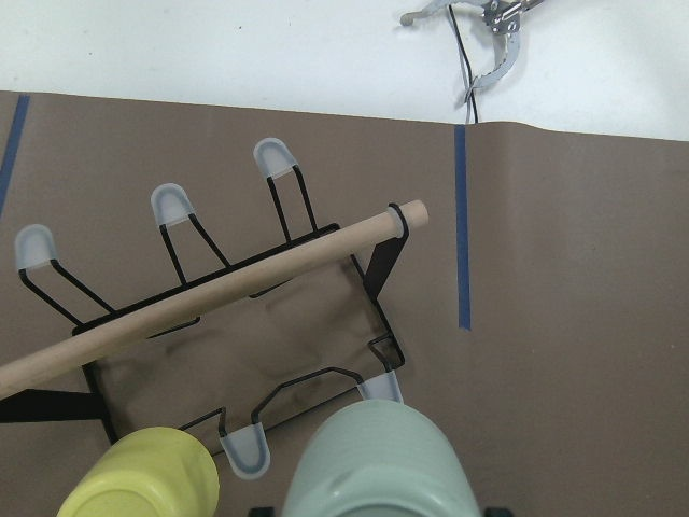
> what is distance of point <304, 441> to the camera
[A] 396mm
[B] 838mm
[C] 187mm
A
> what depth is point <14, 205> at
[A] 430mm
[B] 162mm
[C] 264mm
A
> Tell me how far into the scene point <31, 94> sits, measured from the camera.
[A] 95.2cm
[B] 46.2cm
B
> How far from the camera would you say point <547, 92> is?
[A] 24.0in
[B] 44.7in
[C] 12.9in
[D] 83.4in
A
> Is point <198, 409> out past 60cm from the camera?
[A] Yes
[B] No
B
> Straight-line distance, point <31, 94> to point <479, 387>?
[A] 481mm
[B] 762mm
A
